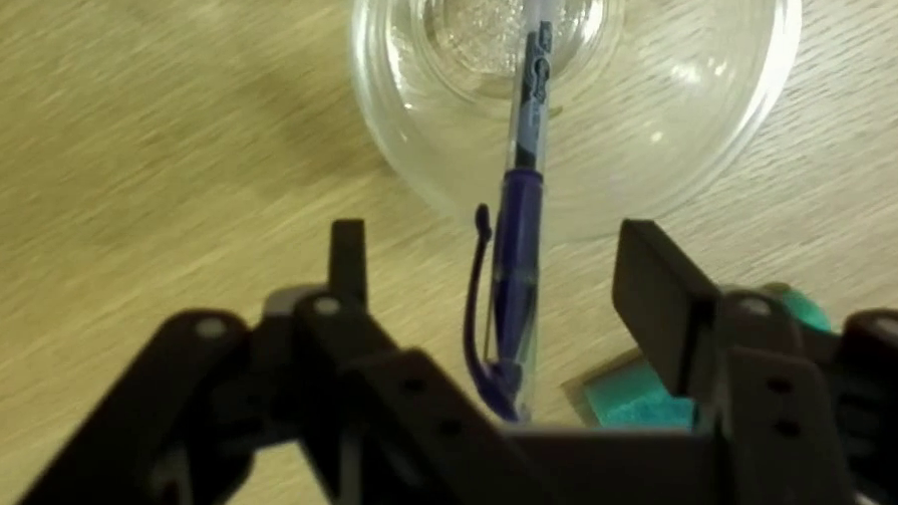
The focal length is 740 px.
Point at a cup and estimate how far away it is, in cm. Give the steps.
Location: (695, 9)
Opposite edges: (350, 32), (799, 32)
Size in pixels = 799 - 350 = 449 px
True size ≈ 13.8 cm
Depth = focal length * true size / size in pixels = 740 * 13.8 / 449 = 22.7 cm
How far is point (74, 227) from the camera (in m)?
0.25
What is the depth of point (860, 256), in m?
0.25
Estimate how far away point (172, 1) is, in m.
0.23
